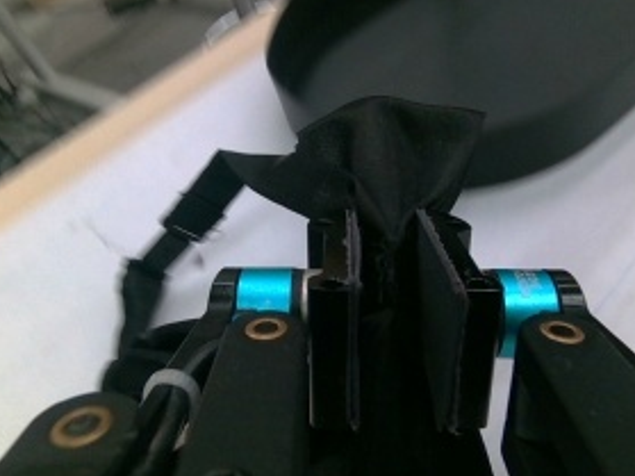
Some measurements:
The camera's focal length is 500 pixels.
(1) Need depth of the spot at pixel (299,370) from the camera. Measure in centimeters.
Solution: 6 cm
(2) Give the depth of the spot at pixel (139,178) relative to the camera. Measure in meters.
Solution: 0.23 m
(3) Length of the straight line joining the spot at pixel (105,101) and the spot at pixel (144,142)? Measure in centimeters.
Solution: 138 cm
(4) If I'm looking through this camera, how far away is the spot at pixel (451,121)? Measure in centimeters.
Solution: 10 cm
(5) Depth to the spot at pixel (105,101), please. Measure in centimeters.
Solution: 146 cm
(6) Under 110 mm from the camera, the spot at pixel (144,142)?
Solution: no
